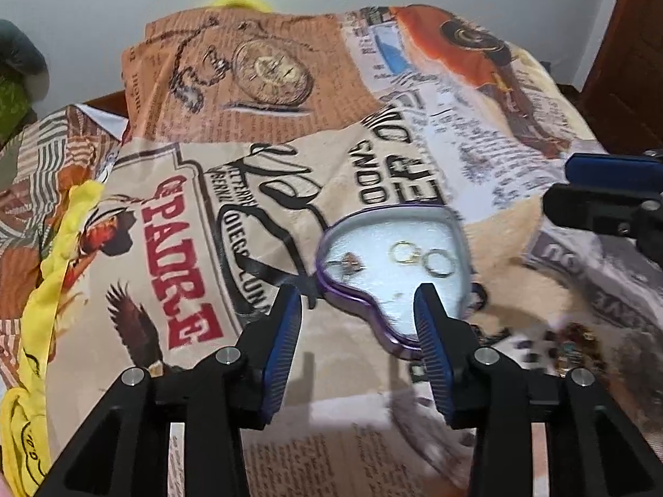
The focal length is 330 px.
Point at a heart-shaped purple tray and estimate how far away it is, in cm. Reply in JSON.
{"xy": [322, 264], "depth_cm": 19.9}
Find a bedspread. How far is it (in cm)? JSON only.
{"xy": [250, 197], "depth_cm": 26.0}
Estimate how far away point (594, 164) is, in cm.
13.2
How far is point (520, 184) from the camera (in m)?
0.269
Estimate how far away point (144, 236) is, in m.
0.207
